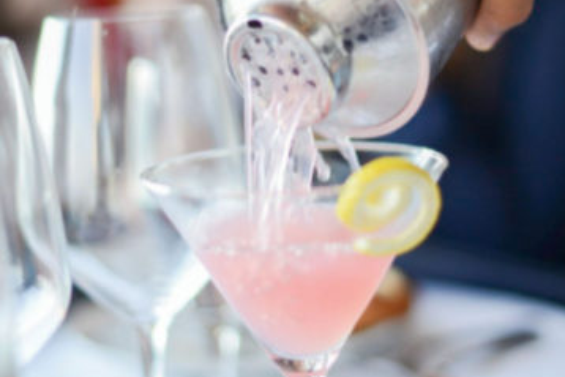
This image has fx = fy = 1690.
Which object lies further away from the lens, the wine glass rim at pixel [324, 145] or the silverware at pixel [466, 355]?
the silverware
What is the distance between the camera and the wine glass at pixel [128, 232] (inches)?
27.5 in
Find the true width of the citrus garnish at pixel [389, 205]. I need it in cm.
3.6 cm
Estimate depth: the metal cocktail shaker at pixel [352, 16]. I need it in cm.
61.5 cm
